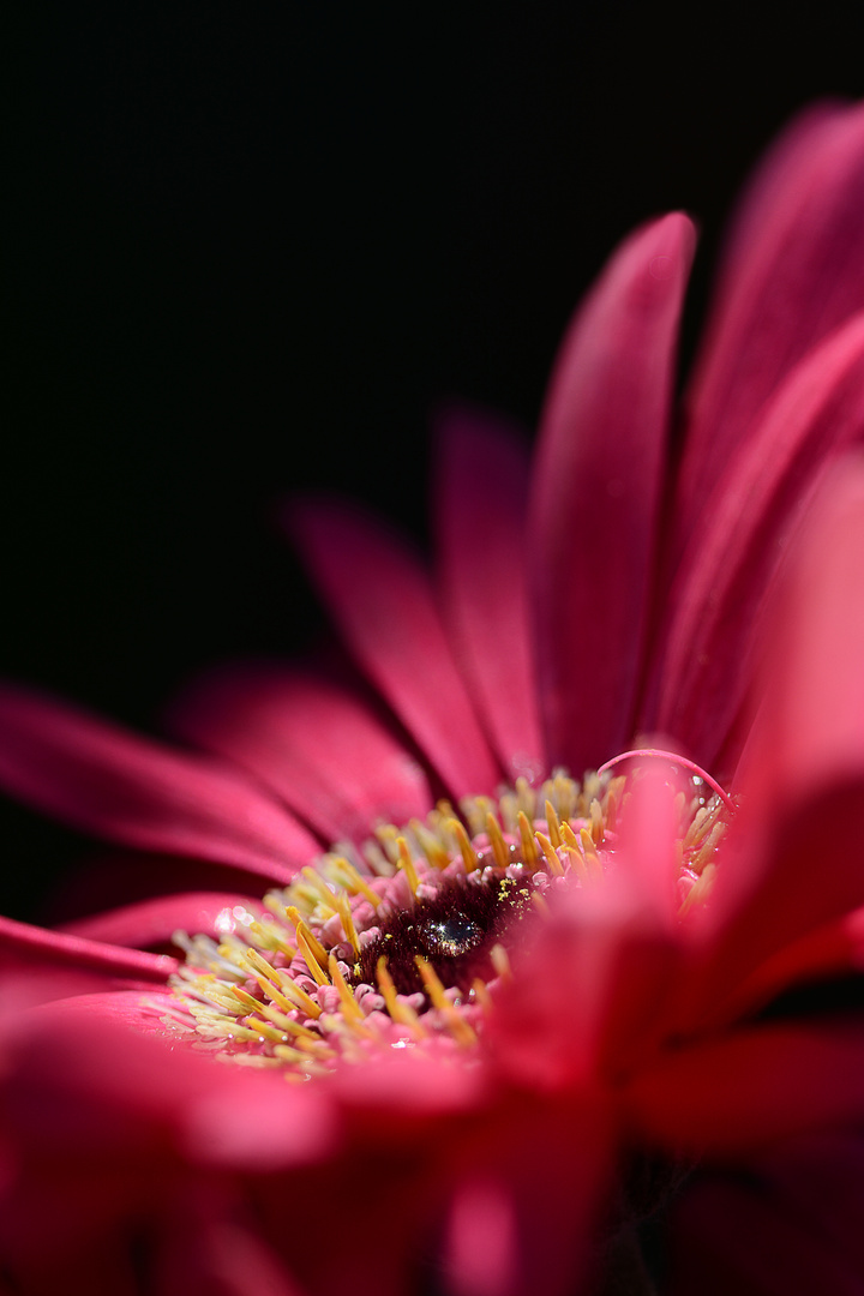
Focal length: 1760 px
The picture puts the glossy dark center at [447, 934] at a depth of 0.08 m.
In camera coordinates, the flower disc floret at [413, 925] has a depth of 0.08 m.
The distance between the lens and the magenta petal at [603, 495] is 0.08 m.
